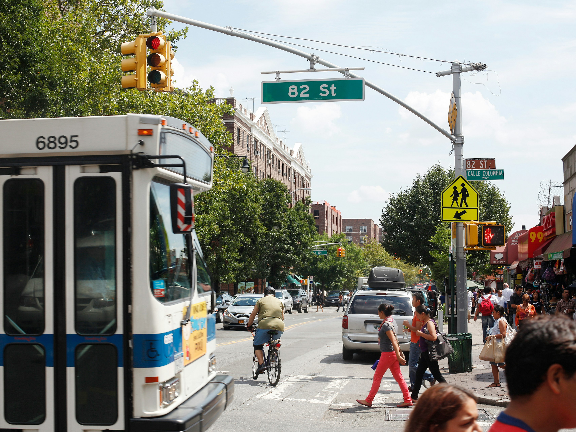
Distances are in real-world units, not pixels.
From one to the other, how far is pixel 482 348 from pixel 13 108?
48.0 feet

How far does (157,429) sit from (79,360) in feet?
2.94

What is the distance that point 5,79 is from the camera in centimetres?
1562

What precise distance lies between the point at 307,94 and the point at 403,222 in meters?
43.9

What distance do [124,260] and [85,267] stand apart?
0.37 m

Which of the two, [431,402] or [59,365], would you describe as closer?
[431,402]

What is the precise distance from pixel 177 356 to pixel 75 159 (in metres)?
1.98

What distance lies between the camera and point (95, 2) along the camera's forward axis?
26.1 metres

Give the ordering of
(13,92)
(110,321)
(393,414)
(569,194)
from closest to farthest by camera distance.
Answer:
(110,321) → (393,414) → (13,92) → (569,194)

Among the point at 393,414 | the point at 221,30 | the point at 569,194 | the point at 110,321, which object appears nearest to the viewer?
the point at 110,321

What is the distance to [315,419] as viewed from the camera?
8291 millimetres

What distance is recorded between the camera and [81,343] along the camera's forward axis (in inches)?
201

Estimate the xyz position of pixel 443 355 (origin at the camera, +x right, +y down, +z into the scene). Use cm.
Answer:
(248, 223, 951)

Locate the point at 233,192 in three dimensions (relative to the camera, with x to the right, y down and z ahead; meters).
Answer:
(-2.99, -1.32, 32.77)

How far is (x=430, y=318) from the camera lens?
9533mm

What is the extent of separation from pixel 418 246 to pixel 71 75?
132 ft

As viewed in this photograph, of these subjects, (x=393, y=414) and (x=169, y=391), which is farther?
(x=393, y=414)

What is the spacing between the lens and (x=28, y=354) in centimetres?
514

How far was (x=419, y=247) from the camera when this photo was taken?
53.2 meters

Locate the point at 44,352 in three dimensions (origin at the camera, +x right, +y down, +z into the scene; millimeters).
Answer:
(-2097, 1173, 5112)

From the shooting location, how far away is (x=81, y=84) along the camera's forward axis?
751 inches

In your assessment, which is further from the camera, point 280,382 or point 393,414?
point 280,382

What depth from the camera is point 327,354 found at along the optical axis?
16.6 metres
